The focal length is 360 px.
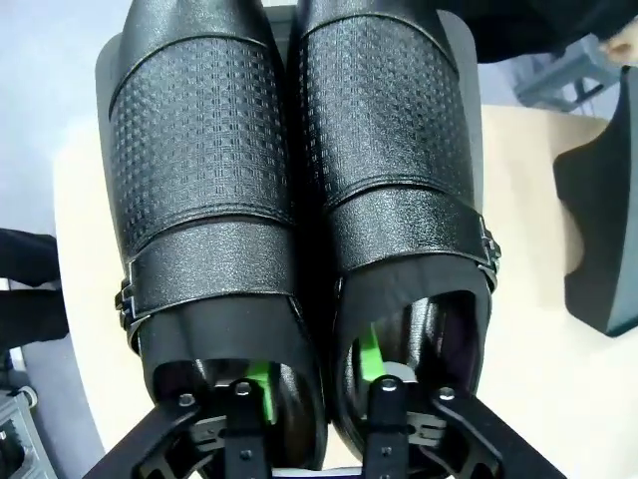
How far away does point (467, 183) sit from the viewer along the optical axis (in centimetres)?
12.5

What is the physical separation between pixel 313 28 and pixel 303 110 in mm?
36

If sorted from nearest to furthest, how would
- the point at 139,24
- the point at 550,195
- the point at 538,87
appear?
the point at 139,24 < the point at 550,195 < the point at 538,87

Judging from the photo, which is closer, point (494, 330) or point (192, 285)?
point (192, 285)

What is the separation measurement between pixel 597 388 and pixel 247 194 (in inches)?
18.66

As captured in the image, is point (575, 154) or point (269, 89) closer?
point (269, 89)

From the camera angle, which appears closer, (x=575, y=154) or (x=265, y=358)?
(x=265, y=358)

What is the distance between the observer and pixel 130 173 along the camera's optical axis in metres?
0.11

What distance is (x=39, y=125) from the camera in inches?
40.22

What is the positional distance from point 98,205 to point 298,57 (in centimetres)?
22.3

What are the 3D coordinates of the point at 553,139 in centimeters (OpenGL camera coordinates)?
(25.0, 11.2, -31.7)

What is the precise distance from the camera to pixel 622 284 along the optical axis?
0.25 meters

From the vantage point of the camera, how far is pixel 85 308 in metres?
0.26

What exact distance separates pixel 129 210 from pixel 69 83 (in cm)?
139.9

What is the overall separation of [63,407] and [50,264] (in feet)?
2.06

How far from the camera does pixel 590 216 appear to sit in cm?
27.4

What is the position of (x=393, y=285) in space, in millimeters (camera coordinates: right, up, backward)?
(22, -12, -102)

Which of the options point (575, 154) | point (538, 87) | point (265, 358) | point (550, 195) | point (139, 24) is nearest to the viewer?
point (265, 358)

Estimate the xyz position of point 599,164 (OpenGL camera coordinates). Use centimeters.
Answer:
(25.3, 7.3, -25.0)

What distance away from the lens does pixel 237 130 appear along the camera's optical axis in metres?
0.11

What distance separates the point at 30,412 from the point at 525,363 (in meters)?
1.69

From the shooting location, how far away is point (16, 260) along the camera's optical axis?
2.410 feet

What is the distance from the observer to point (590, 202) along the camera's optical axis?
27.1 cm
